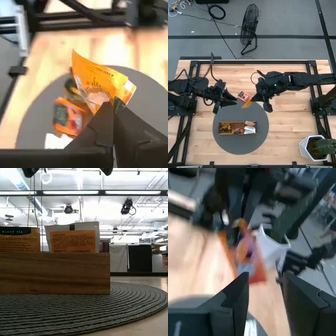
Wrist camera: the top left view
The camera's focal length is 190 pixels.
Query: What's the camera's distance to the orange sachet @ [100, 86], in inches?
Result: 4.7 inches.
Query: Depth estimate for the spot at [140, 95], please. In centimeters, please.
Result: 42.3 centimeters.
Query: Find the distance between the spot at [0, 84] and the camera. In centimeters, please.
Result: 166.8 centimeters.
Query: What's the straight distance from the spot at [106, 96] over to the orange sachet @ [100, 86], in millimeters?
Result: 8 millimeters.
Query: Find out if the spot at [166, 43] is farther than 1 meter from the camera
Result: No.
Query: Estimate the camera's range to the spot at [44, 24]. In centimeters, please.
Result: 62.8 centimeters.
